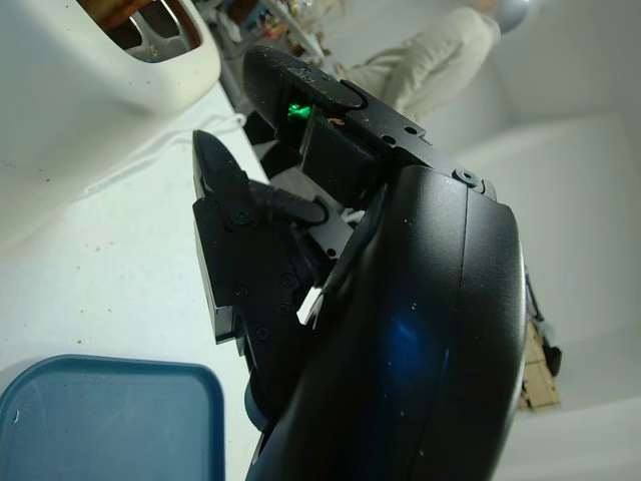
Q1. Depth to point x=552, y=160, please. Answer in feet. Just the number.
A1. 9.4

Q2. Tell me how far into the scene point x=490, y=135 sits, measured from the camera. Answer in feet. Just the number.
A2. 10.0

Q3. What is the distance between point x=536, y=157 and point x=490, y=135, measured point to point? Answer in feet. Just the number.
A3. 1.6

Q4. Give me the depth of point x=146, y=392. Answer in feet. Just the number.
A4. 0.7

